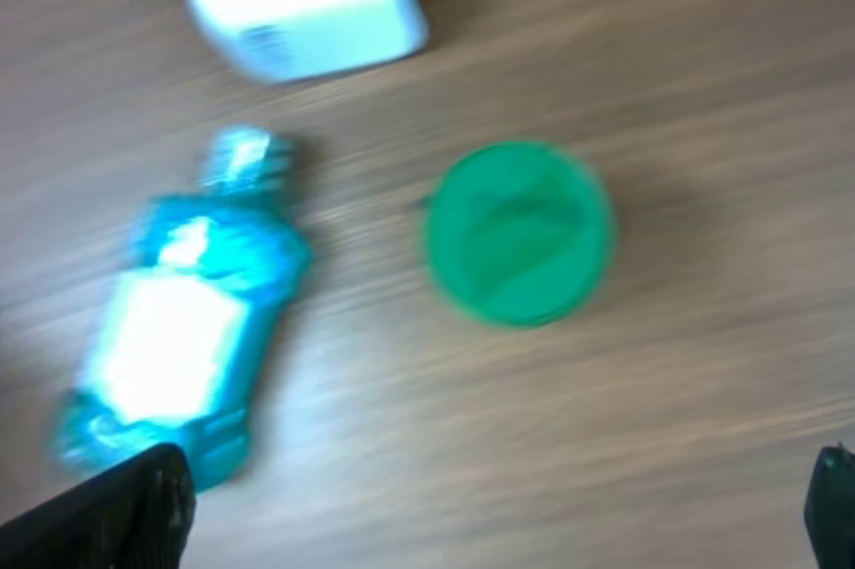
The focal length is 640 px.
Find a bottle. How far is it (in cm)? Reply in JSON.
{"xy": [205, 290], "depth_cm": 28.9}
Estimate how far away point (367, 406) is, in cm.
30.5
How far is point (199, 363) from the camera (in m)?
0.286
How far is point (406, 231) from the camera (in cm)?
31.4
